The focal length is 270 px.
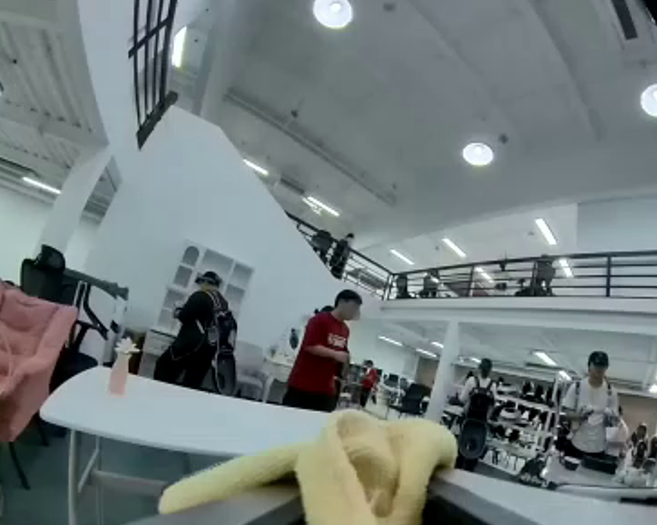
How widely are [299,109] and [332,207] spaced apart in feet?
12.24

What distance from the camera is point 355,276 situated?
745.8 centimetres

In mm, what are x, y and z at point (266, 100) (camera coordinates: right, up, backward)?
(-1539, 3906, -6569)

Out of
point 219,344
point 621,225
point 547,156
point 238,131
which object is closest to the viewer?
point 219,344

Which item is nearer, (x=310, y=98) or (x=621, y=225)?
(x=621, y=225)

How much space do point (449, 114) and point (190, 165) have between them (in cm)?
462.3

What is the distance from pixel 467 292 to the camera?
5.44 meters

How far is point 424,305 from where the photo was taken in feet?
19.11

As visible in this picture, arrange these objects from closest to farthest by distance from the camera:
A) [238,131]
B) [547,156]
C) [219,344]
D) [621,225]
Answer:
1. [219,344]
2. [621,225]
3. [547,156]
4. [238,131]

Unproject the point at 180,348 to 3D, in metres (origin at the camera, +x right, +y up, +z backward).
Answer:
(-1.426, -0.737, -2.427)

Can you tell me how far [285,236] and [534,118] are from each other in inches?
190.93

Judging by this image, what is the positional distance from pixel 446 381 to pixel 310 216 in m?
7.29

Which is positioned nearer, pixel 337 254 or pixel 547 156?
pixel 547 156

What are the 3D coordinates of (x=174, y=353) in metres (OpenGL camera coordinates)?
(-1.491, -0.787, -2.421)

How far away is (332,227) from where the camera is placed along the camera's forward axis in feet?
33.94

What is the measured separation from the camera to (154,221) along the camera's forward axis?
3.48 m

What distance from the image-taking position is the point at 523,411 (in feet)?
10.99

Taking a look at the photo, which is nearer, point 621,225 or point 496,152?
point 621,225

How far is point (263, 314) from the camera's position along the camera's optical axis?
4.08 metres

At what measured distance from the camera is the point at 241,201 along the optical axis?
4146mm

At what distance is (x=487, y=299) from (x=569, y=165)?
3.14 meters

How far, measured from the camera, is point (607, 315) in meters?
2.62

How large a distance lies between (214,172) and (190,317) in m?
2.31
